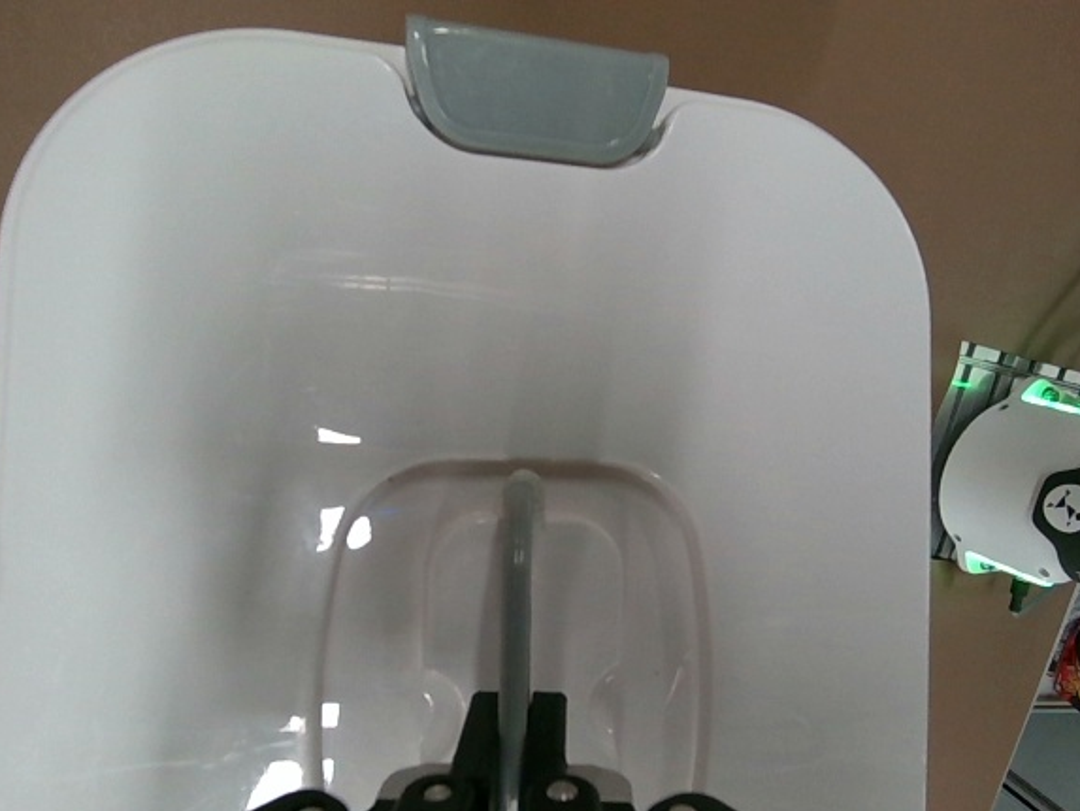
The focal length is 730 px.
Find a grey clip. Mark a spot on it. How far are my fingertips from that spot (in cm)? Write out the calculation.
Where the fingertips would meet: pixel (516, 737), depth ≈ 16.4 cm
Grey clip: pixel (500, 93), depth ≈ 16.2 cm
Ahead = object depth − fingertip depth = 16.2 − 16.4 = -0.2 cm
Right of the fingertips ≈ -0.3 cm
Down from the fingertips ≈ -14.4 cm
Distance = √(ahead² + right² + down²) = √((-0.2)² + (-0.3)² + (-14.4)²) = 14.4 cm
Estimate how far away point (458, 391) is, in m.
0.186
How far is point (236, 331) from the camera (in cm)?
16.8
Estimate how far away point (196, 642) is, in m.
0.170
